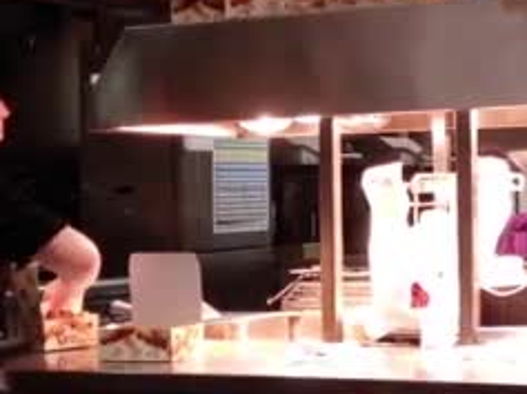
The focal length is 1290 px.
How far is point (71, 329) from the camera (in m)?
2.227
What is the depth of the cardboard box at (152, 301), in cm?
211.1
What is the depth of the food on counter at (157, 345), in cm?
208.4
